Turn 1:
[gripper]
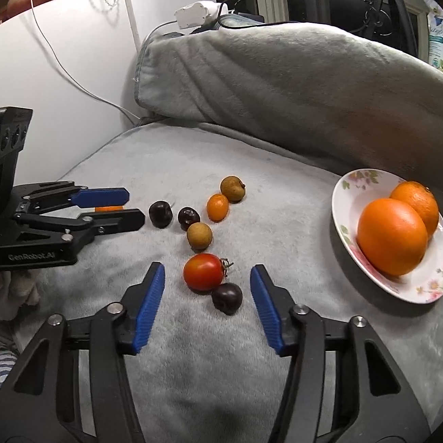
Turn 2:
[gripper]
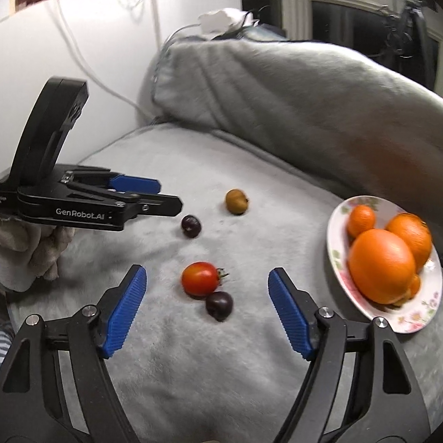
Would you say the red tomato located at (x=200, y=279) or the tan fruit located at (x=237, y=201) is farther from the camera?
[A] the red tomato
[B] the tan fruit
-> [B] the tan fruit
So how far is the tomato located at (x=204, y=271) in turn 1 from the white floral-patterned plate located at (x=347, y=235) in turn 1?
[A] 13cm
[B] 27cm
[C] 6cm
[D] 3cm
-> [A] 13cm
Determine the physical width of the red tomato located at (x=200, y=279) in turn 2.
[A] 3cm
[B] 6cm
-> [A] 3cm
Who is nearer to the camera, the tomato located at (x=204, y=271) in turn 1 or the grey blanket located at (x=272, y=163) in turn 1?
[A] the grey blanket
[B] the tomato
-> [B] the tomato
